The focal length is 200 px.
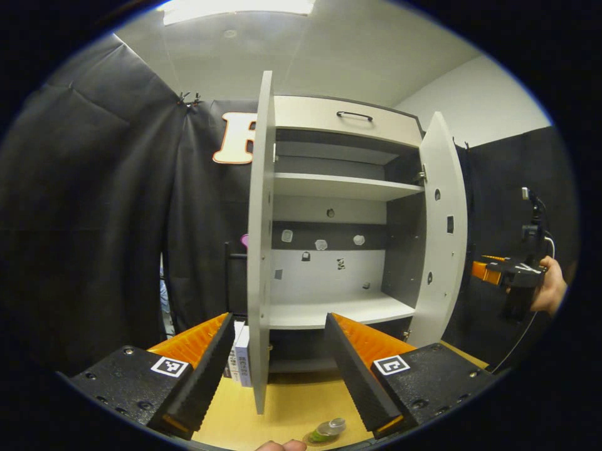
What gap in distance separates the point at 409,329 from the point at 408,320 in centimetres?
3.4

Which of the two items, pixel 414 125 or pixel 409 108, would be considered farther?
pixel 409 108

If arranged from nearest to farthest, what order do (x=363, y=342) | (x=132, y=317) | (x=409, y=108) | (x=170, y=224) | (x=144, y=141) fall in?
(x=363, y=342), (x=132, y=317), (x=144, y=141), (x=170, y=224), (x=409, y=108)

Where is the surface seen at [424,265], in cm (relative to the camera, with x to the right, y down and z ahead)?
(37.3, 13.1, 50.9)

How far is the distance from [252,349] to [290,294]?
0.515 metres

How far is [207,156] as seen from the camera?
0.759 meters

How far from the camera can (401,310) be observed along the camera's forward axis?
1.767 ft

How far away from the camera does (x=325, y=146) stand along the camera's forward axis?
0.621 m

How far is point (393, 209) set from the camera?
0.726 metres

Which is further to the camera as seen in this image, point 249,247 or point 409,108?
point 409,108

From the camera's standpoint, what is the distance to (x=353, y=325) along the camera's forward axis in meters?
0.120

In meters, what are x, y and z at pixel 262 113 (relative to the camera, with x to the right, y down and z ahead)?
(-0.049, -0.177, 0.235)

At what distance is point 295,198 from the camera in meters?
0.740

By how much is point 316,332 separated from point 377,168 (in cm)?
81.4

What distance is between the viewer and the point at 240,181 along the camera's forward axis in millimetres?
774

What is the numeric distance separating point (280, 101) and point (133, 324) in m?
0.942

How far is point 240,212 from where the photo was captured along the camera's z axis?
780mm

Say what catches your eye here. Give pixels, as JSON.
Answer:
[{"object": "table", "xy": [292, 401]}]
